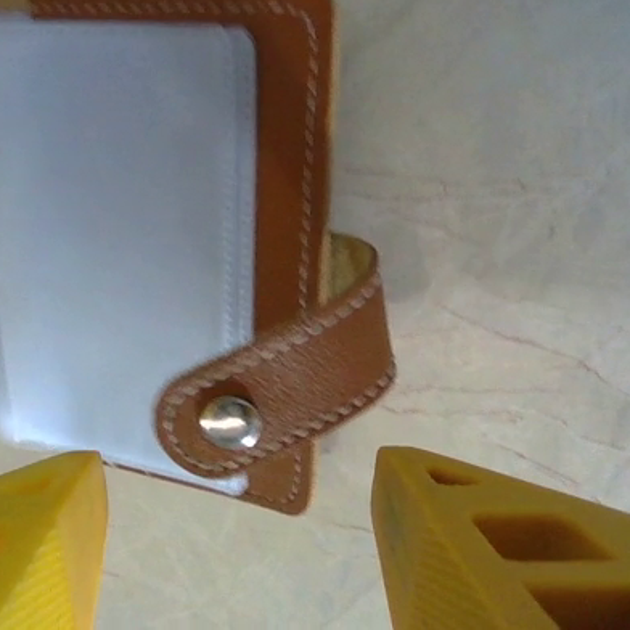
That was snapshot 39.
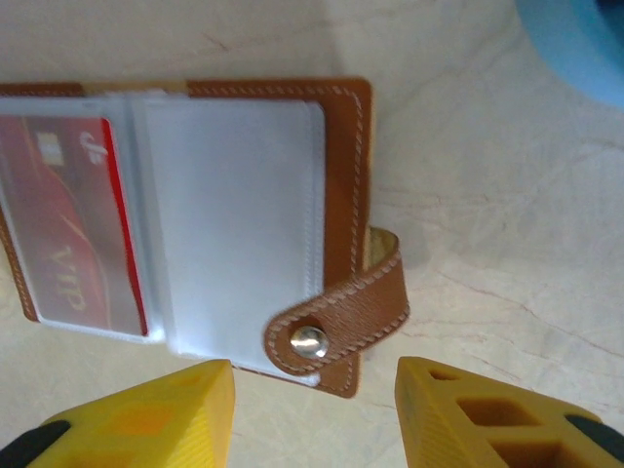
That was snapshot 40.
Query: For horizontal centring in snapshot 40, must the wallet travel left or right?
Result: right
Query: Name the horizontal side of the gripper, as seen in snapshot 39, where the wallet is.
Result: left
